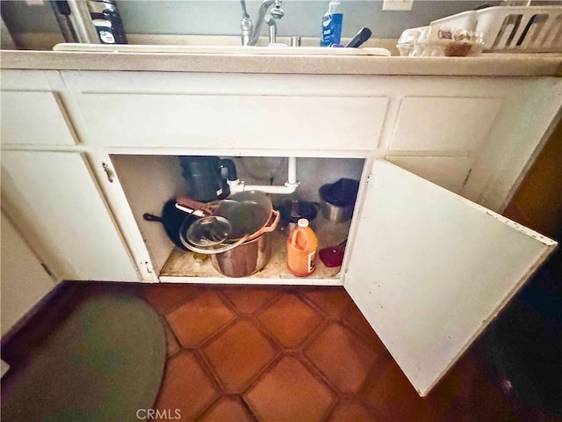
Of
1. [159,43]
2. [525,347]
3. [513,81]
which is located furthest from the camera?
[159,43]

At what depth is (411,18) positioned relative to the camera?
95cm

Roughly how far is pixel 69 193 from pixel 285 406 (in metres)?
0.90

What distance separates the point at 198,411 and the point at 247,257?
467mm

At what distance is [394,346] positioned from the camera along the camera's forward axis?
708mm

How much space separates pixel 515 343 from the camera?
2.39 feet

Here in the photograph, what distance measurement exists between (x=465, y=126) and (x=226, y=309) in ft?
3.21

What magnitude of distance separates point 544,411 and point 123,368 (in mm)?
1222

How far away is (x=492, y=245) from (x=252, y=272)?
0.75 m

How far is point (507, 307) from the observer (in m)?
0.76

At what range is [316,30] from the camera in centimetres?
98

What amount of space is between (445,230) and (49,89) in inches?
38.4

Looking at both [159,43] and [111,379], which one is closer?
[111,379]

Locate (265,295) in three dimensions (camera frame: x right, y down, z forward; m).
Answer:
(-0.06, 0.35, 0.98)

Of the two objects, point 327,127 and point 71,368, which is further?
point 71,368

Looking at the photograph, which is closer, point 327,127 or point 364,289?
point 327,127

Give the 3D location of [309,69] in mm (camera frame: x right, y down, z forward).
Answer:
(65, -322, 541)

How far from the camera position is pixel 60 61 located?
54 cm

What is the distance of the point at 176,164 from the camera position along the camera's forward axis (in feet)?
3.44

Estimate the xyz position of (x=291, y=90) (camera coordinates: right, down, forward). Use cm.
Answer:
(2, -29, 58)

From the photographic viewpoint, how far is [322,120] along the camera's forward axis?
611mm

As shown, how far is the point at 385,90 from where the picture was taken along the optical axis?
22.7 inches

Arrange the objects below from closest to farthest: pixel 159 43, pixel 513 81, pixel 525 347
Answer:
pixel 513 81 < pixel 525 347 < pixel 159 43
